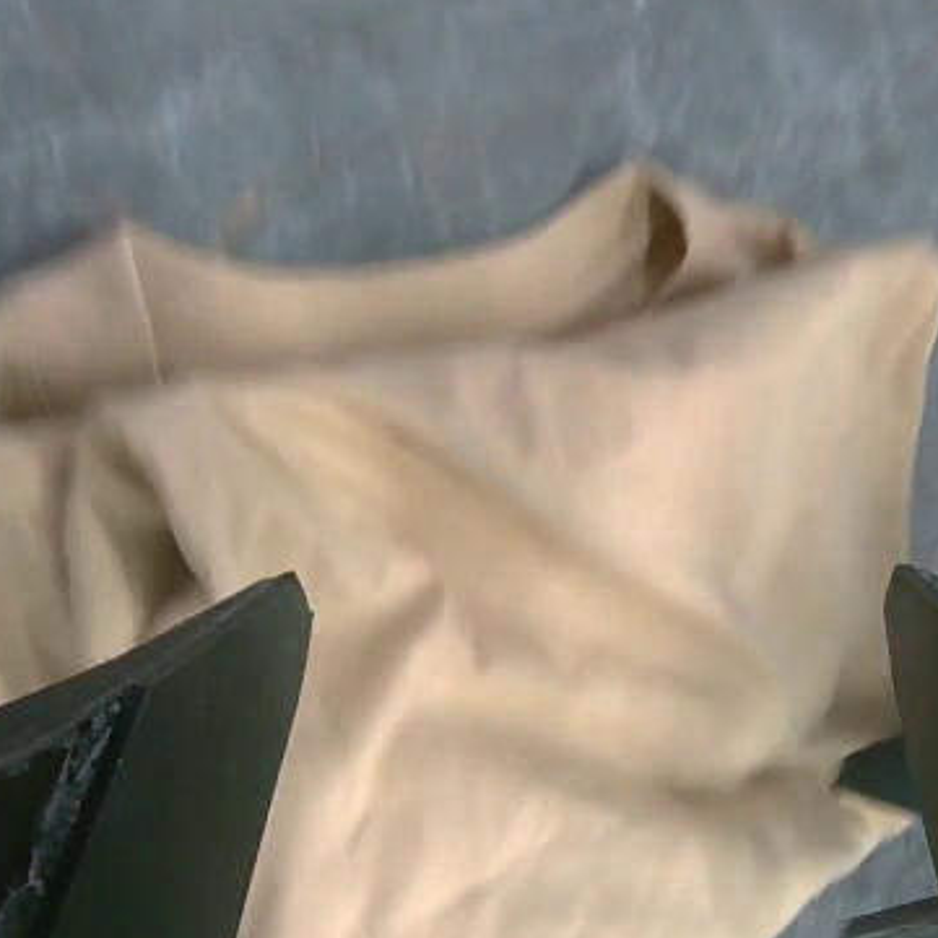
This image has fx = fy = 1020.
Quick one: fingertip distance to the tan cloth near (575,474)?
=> 4.4 inches
